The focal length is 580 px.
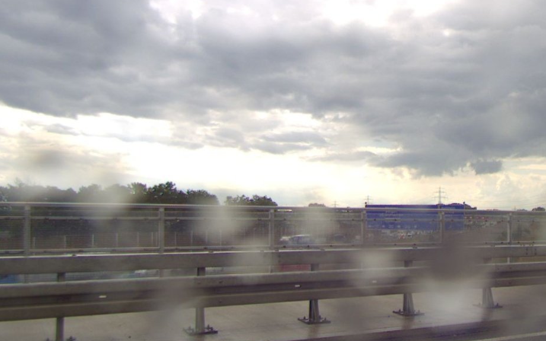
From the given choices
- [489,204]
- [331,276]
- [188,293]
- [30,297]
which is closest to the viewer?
[30,297]

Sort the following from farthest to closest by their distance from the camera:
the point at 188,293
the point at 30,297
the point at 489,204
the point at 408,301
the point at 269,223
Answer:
the point at 489,204 → the point at 269,223 → the point at 408,301 → the point at 188,293 → the point at 30,297

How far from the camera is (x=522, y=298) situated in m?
7.68

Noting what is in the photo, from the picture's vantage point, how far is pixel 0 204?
8781 mm

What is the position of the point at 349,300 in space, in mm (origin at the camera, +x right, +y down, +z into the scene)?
(1048, 1699, 7845)

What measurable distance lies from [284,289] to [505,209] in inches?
291

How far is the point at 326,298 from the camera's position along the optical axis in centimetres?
800

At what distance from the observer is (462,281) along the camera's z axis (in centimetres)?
723

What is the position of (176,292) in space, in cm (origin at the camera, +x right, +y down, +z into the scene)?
(-94, 118, 607)

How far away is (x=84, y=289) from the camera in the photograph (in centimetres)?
582

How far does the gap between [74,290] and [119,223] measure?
3.51 m

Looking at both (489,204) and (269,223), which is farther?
(489,204)

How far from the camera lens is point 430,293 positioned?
8321mm

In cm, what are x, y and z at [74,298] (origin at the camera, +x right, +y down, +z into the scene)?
(-180, 114, 574)

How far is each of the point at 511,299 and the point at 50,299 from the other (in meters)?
5.69

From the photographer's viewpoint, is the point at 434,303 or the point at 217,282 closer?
the point at 217,282

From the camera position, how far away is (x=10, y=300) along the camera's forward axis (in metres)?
5.57

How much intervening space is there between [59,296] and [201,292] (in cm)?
127

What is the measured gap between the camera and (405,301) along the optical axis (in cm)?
724

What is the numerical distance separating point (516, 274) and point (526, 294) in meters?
0.97

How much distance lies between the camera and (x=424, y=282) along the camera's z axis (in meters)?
7.06

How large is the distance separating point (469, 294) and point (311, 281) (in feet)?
9.87

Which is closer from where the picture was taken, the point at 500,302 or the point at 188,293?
the point at 188,293
